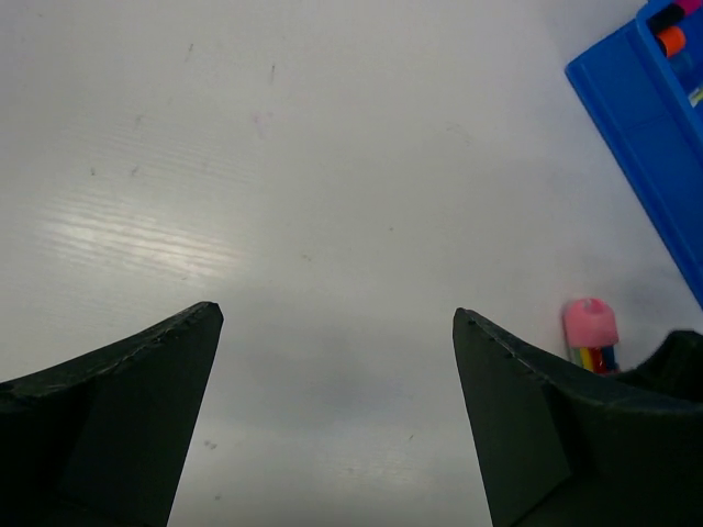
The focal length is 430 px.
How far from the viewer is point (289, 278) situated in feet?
1.128

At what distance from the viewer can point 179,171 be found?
0.324 metres

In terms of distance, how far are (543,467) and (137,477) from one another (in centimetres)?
8.6

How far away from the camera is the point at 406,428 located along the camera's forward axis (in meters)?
0.366

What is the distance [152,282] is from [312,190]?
0.141m

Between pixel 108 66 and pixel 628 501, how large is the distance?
0.379 meters

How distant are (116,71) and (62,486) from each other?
0.327m

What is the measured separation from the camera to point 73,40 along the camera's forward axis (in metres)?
0.307

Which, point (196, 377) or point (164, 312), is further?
point (164, 312)

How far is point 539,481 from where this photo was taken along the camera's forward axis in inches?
3.20

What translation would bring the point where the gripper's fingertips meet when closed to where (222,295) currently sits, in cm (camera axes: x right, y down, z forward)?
(-9.2, 0.5, 18.0)

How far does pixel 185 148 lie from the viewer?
326mm

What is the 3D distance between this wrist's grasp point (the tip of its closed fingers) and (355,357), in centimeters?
21.5

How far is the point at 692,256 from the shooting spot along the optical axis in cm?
44.1

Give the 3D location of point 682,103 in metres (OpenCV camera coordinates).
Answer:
(0.280, -0.138, 0.360)

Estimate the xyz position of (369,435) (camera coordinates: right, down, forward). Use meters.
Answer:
(0.015, 0.139, 0.357)

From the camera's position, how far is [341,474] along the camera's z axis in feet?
1.144

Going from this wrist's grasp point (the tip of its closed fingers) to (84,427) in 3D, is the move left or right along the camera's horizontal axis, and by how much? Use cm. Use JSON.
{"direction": "left", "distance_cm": 4.2}

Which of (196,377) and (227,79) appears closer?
(196,377)

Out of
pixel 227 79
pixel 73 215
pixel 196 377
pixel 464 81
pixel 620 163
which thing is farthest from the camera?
pixel 620 163

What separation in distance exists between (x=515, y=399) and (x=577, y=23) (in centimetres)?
48.6

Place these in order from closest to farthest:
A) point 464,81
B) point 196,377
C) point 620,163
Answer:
1. point 196,377
2. point 464,81
3. point 620,163

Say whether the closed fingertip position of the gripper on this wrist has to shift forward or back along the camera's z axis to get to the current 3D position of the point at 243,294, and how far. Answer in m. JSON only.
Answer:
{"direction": "forward", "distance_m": 0.184}

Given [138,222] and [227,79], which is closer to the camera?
[138,222]

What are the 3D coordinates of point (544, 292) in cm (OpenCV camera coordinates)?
(18.5, 2.4, 41.2)

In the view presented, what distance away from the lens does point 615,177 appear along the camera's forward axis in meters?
0.443

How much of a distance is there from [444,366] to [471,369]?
0.863 feet
